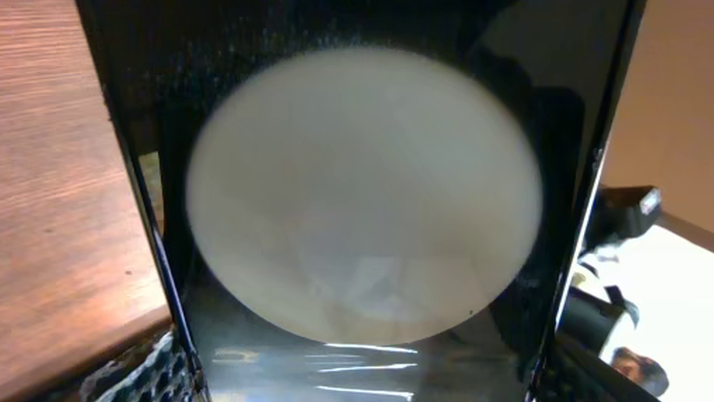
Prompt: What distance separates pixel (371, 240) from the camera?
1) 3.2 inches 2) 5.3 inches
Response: 1

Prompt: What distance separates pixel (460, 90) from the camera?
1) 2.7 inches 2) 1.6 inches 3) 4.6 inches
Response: 1

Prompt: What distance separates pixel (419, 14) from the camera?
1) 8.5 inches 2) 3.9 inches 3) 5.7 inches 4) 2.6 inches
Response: 4

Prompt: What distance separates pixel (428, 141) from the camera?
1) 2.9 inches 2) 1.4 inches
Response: 1

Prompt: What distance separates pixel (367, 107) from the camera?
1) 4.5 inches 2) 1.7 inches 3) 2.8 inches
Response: 3

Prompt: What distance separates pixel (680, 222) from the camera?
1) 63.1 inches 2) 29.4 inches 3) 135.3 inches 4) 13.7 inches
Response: 2

